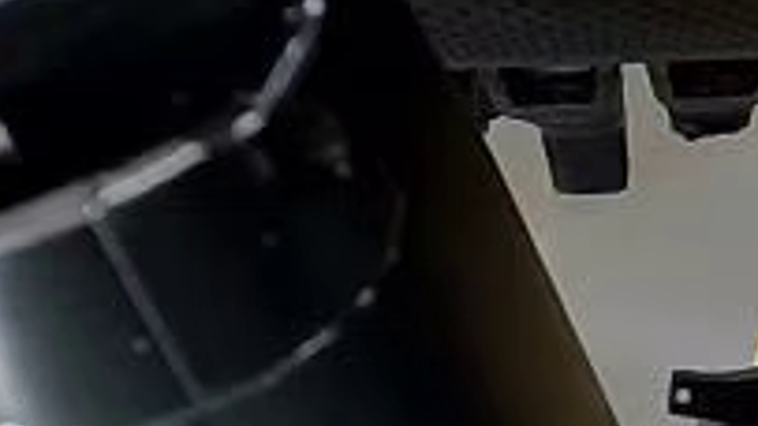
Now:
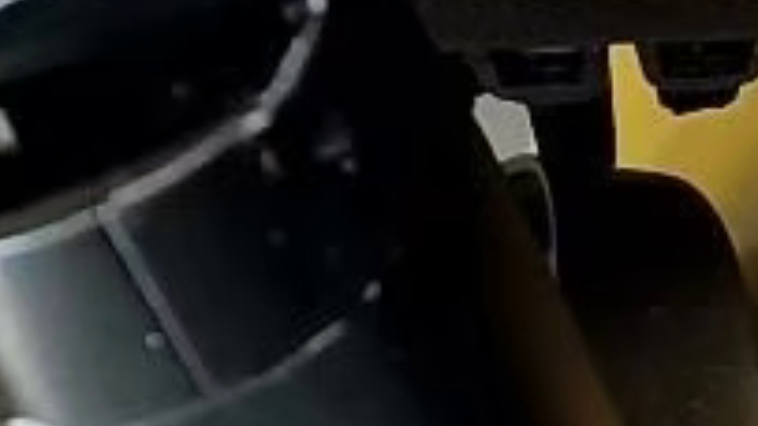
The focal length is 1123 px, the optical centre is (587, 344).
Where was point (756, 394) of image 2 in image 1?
out of view
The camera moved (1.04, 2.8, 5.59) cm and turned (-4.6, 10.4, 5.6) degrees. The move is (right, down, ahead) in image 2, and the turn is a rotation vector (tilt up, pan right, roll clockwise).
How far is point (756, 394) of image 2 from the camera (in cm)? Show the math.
In image 1: out of view, so can't triangulate
Estimated depth: about 18.1 cm
